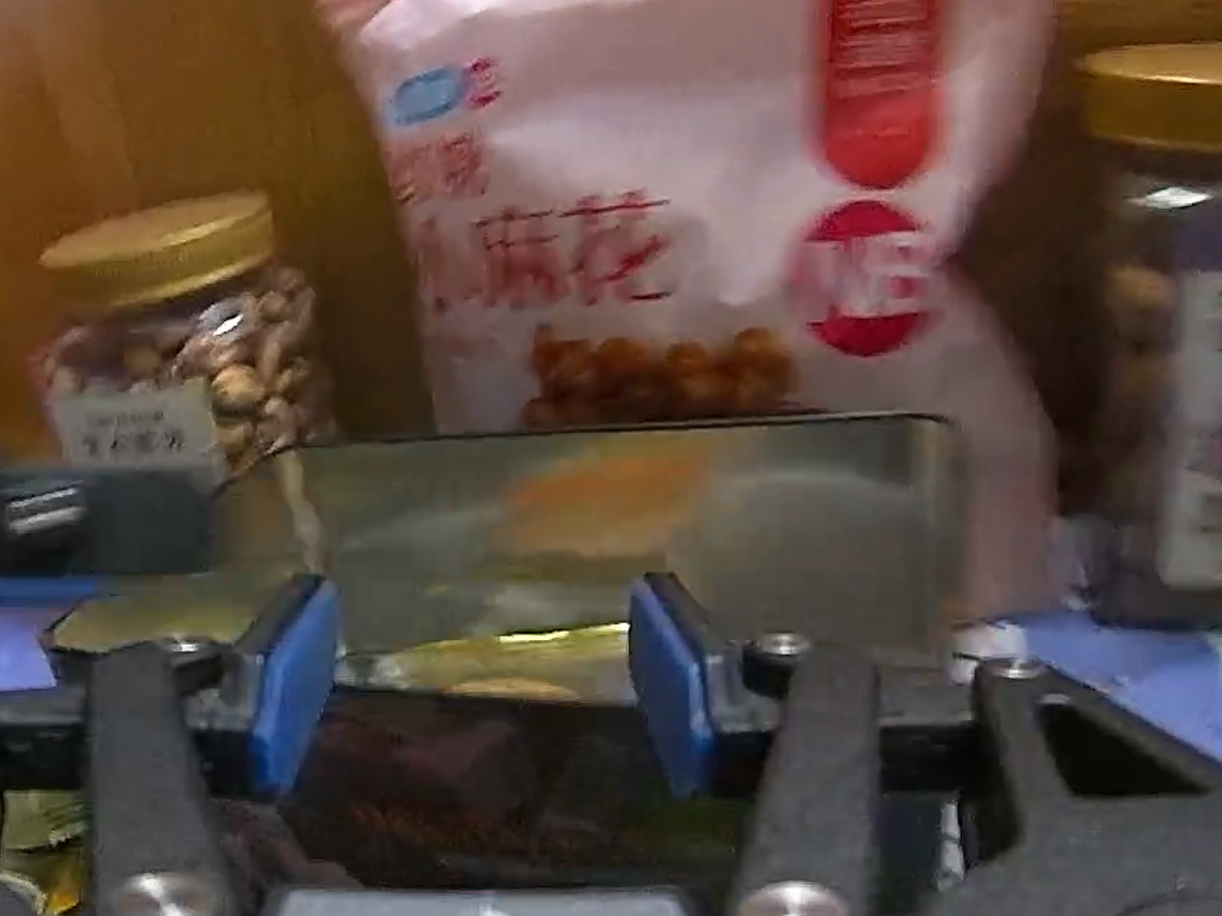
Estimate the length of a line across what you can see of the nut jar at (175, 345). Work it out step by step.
True span: about 10.6 cm
Endpoints: (35, 372), (314, 320)
Span in pixels = sqrt((314 - 35)^2 + (372 - 320)^2) = 284 px
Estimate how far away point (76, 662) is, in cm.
21.6
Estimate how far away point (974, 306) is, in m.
0.281
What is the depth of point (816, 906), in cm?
5.6
